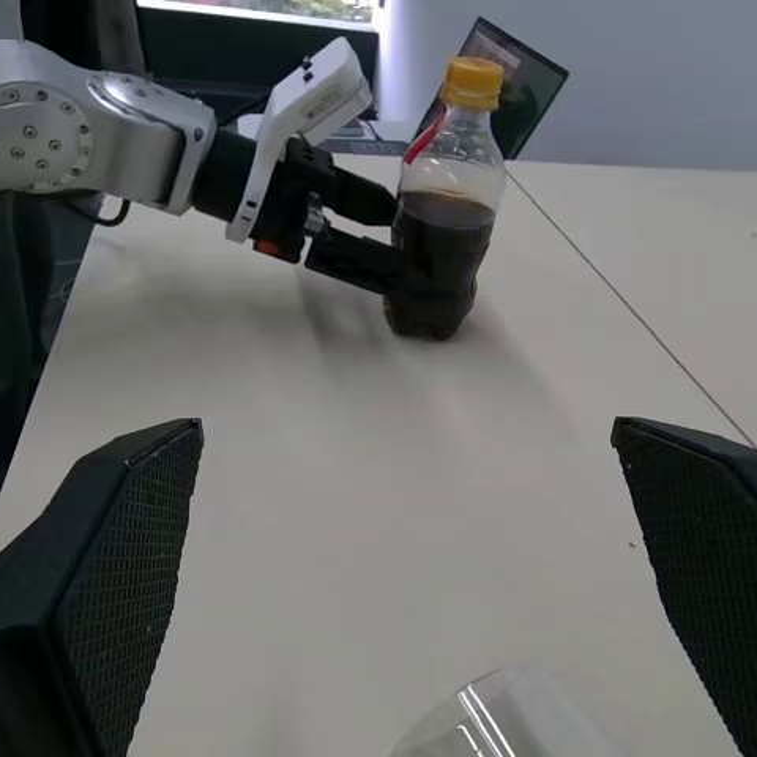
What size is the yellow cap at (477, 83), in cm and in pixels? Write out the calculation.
Actual size ~ 2.9 cm
Edges: (445, 77), (500, 88)
Size in pixels = sqrt((500 - 445)**2 + (88 - 77)**2) = 56 px
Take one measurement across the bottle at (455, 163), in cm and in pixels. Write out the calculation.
Actual size ~ 15.4 cm
Edges: (426, 337), (473, 59)
Size in pixels = sqrt((473 - 426)**2 + (337 - 59)**2) = 282 px
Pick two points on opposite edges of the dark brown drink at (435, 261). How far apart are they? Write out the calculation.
Actual size ~ 8.7 cm
Edges: (421, 337), (449, 196)
Size in pixels = sqrt((449 - 421)**2 + (337 - 196)**2) = 144 px
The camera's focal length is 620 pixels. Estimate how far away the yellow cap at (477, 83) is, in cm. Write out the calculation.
Distance = focal length * actual size / size in pixels = 620 * 2.9 / 56 = 32.1 cm
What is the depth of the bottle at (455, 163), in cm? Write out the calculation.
Distance = focal length * actual size / size in pixels = 620 * 15.4 / 282 = 33.9 cm
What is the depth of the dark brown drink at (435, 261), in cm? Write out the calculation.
Distance = focal length * actual size / size in pixels = 620 * 8.7 / 144 = 37.5 cm
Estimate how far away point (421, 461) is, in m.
0.304
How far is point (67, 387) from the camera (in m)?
0.319
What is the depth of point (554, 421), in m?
0.337
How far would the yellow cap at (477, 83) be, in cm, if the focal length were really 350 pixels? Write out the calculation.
Distance = focal length * actual size / size in pixels = 350 * 2.9 / 56 = 18.1 cm
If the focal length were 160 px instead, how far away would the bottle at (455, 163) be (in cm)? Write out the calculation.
Distance = focal length * actual size / size in pixels = 160 * 15.4 / 282 = 8.7 cm
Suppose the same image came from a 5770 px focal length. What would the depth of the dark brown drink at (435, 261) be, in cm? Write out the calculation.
Distance = focal length * actual size / size in pixels = 5770 * 8.7 / 144 = 348.6 cm
